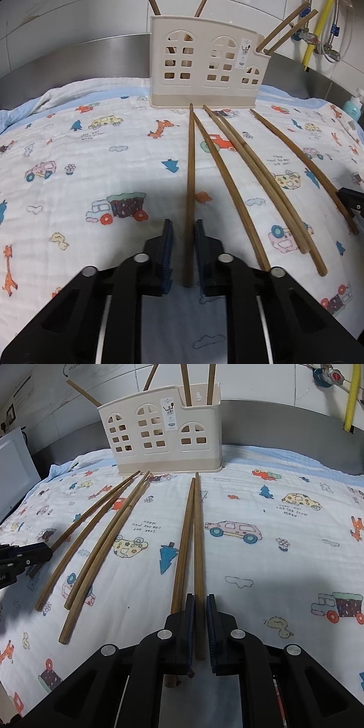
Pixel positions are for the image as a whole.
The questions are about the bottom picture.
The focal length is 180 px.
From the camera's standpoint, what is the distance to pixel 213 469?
26.4 cm

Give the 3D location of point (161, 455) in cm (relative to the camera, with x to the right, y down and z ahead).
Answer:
(-3.5, -14.3, 26.2)

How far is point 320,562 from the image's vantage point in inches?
5.08

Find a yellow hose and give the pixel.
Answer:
(353, 391)

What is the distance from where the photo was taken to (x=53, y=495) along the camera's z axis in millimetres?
340

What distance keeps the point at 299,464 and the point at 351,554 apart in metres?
0.226

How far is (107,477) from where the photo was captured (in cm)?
32.3

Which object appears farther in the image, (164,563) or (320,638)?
(164,563)

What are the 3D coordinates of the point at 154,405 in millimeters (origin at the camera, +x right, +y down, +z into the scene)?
(-45, -197, 197)

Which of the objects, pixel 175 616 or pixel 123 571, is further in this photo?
pixel 123 571

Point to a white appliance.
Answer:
(1, 477)

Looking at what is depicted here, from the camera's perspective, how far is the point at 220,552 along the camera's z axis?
156mm

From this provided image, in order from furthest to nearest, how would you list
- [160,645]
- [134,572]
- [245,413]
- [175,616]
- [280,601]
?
1. [245,413]
2. [134,572]
3. [280,601]
4. [175,616]
5. [160,645]

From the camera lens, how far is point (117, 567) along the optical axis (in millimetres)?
162

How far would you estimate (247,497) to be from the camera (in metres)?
0.206

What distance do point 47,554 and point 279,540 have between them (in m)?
0.267

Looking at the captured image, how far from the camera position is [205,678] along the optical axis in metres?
0.091

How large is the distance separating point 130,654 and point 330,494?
0.976 ft

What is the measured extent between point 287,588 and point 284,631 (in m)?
0.036
